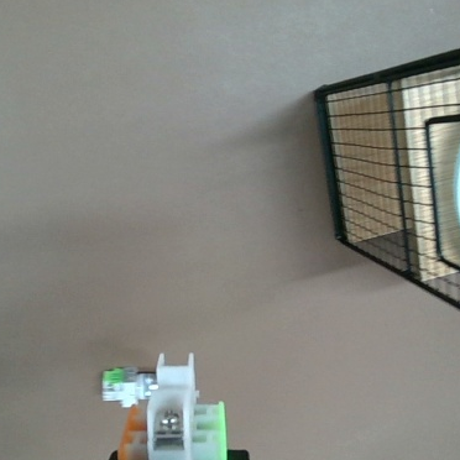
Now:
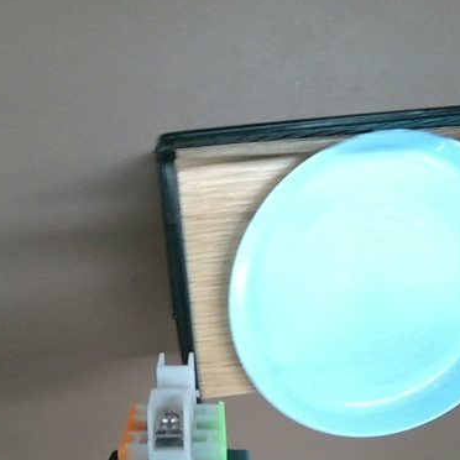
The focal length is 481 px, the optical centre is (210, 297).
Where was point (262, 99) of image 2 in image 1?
[401, 30]
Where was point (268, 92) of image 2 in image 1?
[406, 22]
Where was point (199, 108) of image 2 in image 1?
[348, 47]
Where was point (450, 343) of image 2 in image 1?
out of view
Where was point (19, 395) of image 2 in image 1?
[209, 326]
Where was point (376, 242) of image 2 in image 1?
out of view
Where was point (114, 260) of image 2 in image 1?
[283, 195]
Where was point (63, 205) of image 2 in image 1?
[238, 152]
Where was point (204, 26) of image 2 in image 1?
out of view
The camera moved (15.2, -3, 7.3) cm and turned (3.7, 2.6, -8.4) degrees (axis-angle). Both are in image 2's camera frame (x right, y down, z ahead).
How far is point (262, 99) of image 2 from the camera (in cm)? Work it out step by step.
Same point in image 1: (401, 30)
Lens distortion: small
Without the rotation = (401, 30) rotated by (-3.7, -2.6, 8.4) degrees = (404, 101)
Shift in x = 404 − 262 = 142 px
Pixels from centre = 404 − 210 = 194 px
Depth = (focal length × move right − pixels from centre × move ahead) ÷ shift = (481 × 15.2 − 194 × 7.3) ÷ 142 = (7311.2 − 1416.2) ÷ 142 = 5895 ÷ 142 = 41.5 cm
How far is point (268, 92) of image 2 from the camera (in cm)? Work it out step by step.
Same point in image 1: (406, 22)
Lens distortion: small
Without the rotation = (406, 22) rotated by (-3.7, -2.6, 8.4) degrees = (409, 94)
Shift in x = 409 − 268 = 141 px
Pixels from centre = 409 − 210 = 199 px
Depth = (focal length × move right − pixels from centre × move ahead) ÷ shift = (481 × 15.2 − 199 × 7.3) ÷ 141 = (7311.2 − 1452.7) ÷ 141 = 5858.5 ÷ 141 = 41.5 cm
